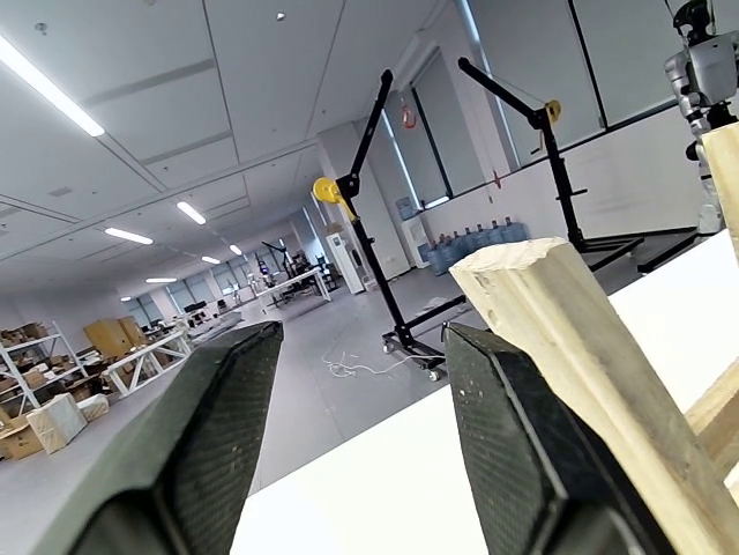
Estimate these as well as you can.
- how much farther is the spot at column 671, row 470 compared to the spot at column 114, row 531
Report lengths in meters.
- about 0.058 m
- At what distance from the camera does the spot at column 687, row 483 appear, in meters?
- about 0.105 m
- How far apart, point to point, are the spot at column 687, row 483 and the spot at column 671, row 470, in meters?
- about 0.008 m
